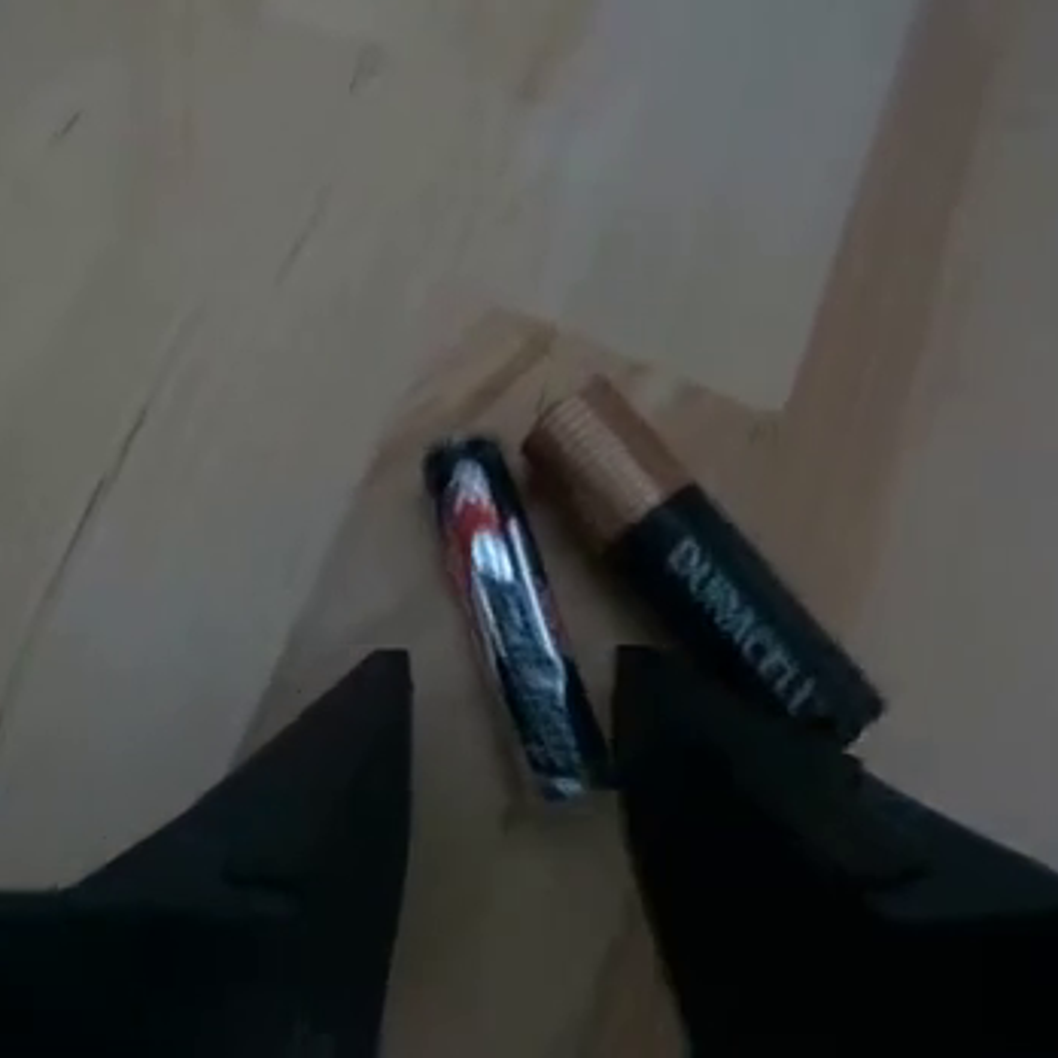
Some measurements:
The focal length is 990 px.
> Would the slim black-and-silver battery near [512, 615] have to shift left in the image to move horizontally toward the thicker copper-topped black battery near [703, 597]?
no
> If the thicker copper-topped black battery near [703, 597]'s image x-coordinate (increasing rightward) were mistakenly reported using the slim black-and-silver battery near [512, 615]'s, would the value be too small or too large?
too small
